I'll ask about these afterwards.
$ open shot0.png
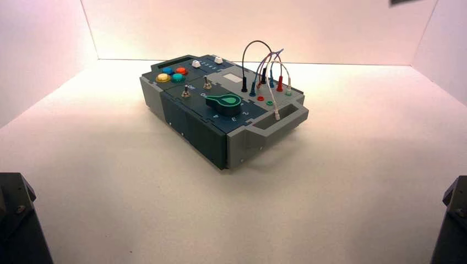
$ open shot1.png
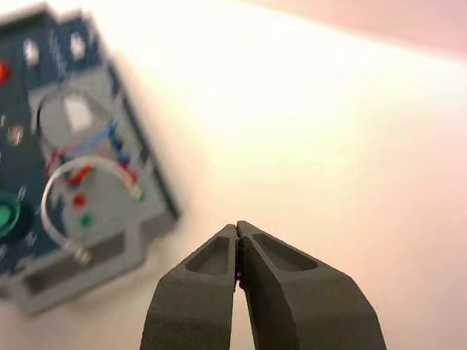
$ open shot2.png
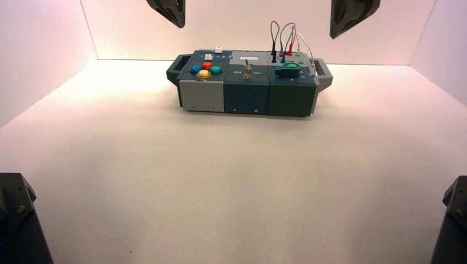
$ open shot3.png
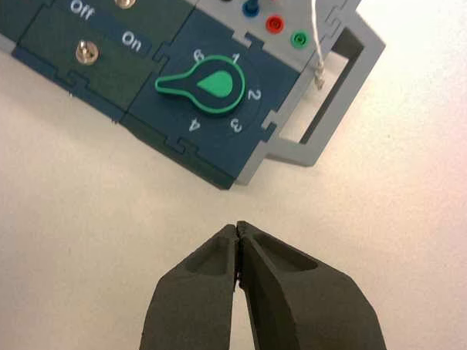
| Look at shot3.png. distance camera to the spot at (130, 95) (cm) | 24.2 |
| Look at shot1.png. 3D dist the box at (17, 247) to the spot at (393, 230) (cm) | 40.5 |
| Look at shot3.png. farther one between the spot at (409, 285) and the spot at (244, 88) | spot at (409, 285) |
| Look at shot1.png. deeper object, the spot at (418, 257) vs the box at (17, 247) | spot at (418, 257) |
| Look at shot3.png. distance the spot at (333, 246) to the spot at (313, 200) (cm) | 4.9 |
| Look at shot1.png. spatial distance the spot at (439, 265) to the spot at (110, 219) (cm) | 36.0 |
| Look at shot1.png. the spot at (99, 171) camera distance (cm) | 34.1 |
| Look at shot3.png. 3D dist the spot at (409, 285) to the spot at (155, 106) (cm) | 29.8 |
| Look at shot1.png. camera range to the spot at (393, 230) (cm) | 39.2 |
